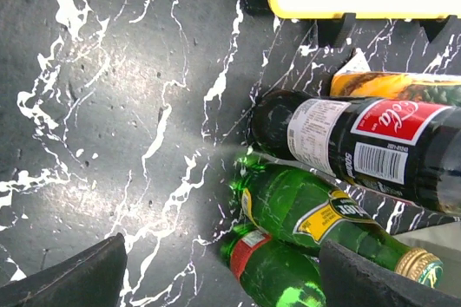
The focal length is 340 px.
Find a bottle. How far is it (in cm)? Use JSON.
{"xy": [436, 156], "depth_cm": 17.1}
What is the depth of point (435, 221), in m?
0.519
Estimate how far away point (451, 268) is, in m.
0.380
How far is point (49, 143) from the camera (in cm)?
25.2
